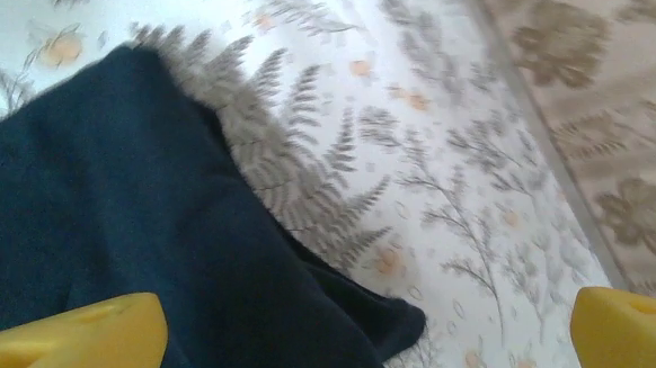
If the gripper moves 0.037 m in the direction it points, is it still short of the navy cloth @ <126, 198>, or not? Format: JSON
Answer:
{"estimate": true}
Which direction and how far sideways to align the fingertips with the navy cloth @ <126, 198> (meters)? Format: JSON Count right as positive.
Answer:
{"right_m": -0.077}
